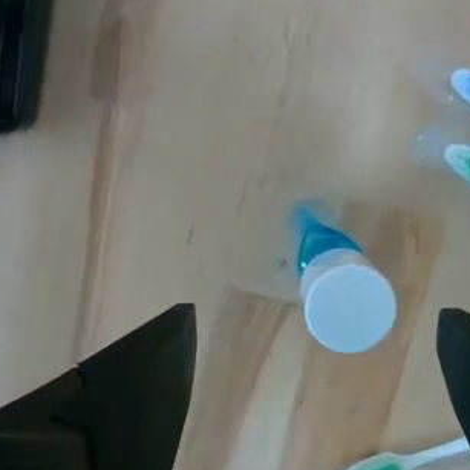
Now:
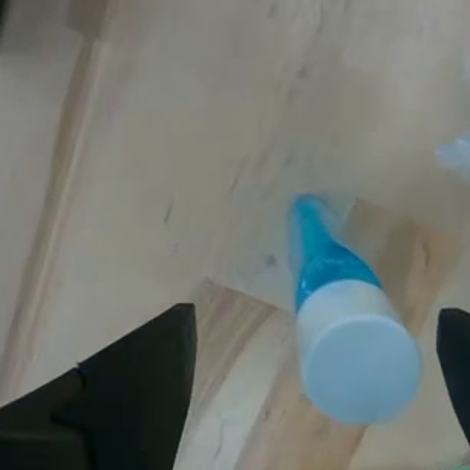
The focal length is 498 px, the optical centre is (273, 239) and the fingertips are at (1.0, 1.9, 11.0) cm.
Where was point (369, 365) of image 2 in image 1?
[360, 304]
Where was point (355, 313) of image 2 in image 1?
[337, 266]
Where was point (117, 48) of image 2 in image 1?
[130, 107]
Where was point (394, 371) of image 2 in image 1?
[379, 307]
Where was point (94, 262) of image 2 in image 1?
[134, 286]
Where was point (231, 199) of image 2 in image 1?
[241, 216]
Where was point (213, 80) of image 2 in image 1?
[211, 120]
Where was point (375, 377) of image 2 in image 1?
[367, 313]
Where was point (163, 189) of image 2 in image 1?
[183, 216]
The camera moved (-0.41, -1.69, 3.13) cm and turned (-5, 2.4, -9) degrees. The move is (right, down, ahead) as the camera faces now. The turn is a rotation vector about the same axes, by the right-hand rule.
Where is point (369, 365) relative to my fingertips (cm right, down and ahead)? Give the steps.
Match in image 1: (360, 304)
Lens distortion: small
With the camera's turn undone = (360, 304) rotated by (5, -2.4, 9) degrees = (330, 271)
Shift in y = 271 − 365 = -94 px
Pixels from centre = 271 − 239 = 32 px
Depth = (focal length × move down − pixels from centre × move ahead) ÷ shift = (498 × (-1.69) − 32 × 3.13) ÷ (-94) = (-841.62 − 100.16) ÷ (-94) = -941.78 ÷ (-94) = 10.0 cm
Right of the camera = (x − centre x) × depth ÷ focal length = (369 − 273) × 10.0 ÷ 498 = 1.9 cm
Down from the camera = (y − centre y) × depth ÷ focal length = (365 − 239) × 10.0 ÷ 498 = 2.5 cm
Offset = (right, down, depth) − fingertips = (1.9, 2.5, 10.0) − (1.0, 1.9, 11.0) = (0.9, 0.6, -1.0) cm
If I closed now, would that point be between the fingertips? yes
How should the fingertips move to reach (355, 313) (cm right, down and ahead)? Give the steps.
Match in image 1: (337, 266)
Lens distortion: small
With the camera's turn undone = (337, 266) rotated by (5, -2.4, 9) degrees = (314, 231)
Shift in y = 231 − 313 = -82 px
Pixels from centre = 231 − 239 = -8 px
Depth = (focal length × move down − pixels from centre × move ahead) ÷ shift = (498 × (-1.69) − (-8) × 3.13) ÷ (-82) = (-841.62 − (-25.04)) ÷ (-82) = -816.58 ÷ (-82) = 10.0 cm
Right of the camera = (x − centre x) × depth ÷ focal length = (355 − 273) × 10.0 ÷ 498 = 1.6 cm
Down from the camera = (y − centre y) × depth ÷ focal length = (313 − 239) × 10.0 ÷ 498 = 1.5 cm
Offset = (right, down, depth) − fingertips = (1.6, 1.5, 10.0) − (1.0, 1.9, 11.0) = (0.6, -0.4, -1.0) cm
If I closed now, would that point be between the fingertips? yes
